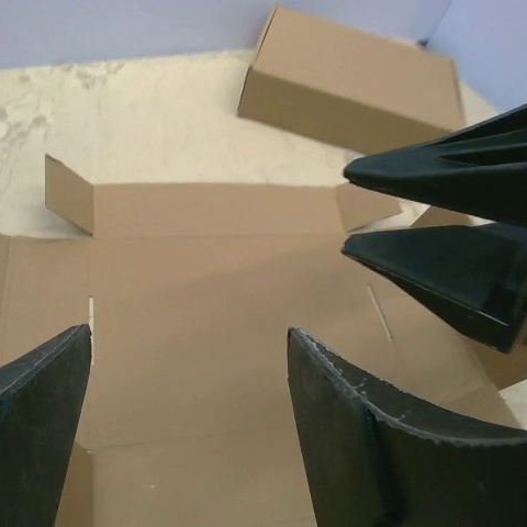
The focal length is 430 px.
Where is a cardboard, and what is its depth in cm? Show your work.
Location: (327, 81)
Endpoints: (253, 59), (463, 122)
Size in the image = sqrt((463 - 253)^2 + (122 - 59)^2) = 219 px
Actual size ≈ 25.6 cm
Distance from the camera = focal length * actual size / size in the image = 430 * 25.6 / 219 = 50.3 cm
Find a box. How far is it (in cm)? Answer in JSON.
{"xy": [190, 279], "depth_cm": 37.8}
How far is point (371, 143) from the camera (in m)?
0.513
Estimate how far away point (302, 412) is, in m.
0.126
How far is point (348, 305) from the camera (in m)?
0.391
